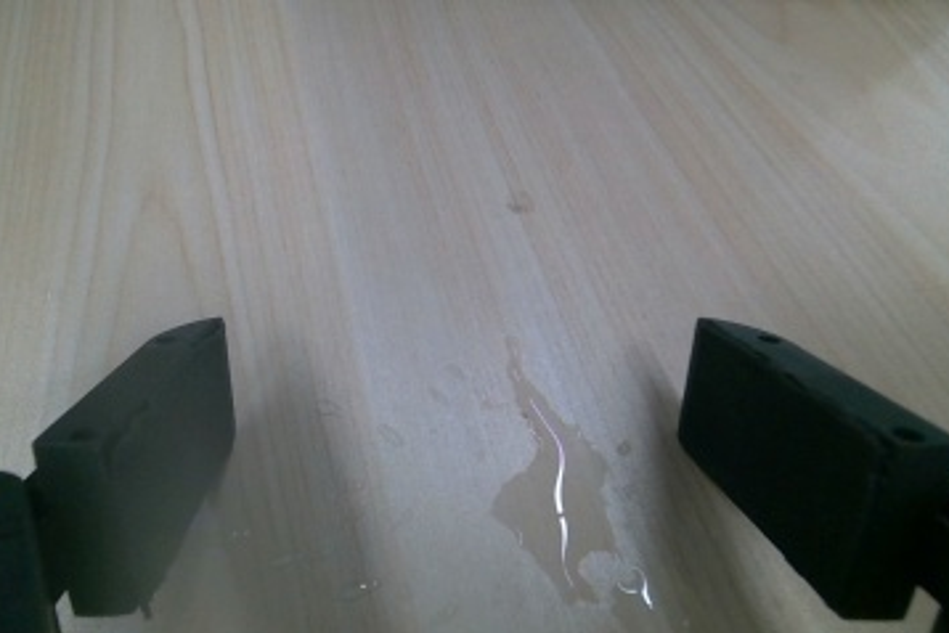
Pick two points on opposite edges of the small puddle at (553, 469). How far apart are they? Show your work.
Physical span ~ 2.1 cm
Edges: (493, 514), (587, 445)
Span in the image = sqrt((587 - 493)**2 + (514 - 445)**2) = 117 px
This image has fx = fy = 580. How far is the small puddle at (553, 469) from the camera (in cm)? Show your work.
Depth = focal length * physical span / span in the image = 580 * 2.1 / 117 = 10.4 cm
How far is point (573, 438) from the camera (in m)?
0.102
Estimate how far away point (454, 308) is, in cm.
11.5
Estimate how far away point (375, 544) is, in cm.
9.3
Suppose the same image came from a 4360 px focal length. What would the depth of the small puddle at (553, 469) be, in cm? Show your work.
Depth = focal length * physical span / span in the image = 4360 * 2.1 / 117 = 78.3 cm
